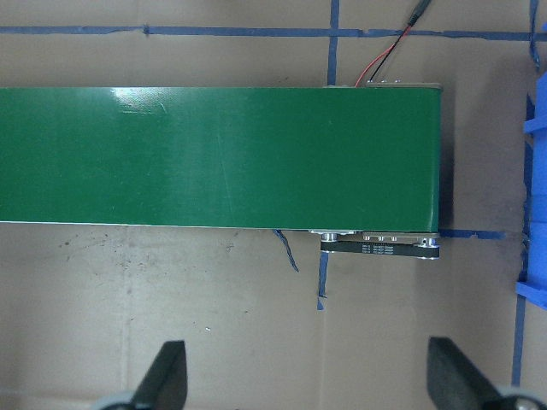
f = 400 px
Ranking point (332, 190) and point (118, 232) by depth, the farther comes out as point (118, 232).
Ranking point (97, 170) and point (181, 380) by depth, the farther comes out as point (97, 170).
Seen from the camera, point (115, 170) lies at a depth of 431 millimetres.
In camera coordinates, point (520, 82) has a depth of 468 millimetres.
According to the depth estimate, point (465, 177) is 476 millimetres from the camera.
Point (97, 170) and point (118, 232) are 104 millimetres apart.
